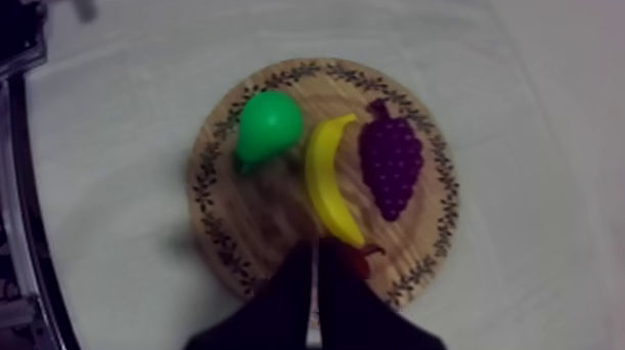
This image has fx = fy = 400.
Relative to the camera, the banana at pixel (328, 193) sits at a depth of 39.9 centimetres.
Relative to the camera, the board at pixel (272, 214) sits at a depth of 41.7 centimetres.
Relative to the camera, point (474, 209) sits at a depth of 46.0 centimetres.
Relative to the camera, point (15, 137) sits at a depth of 38.4 centimetres.
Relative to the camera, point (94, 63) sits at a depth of 41.0 centimetres.
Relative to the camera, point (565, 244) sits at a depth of 47.8 centimetres.
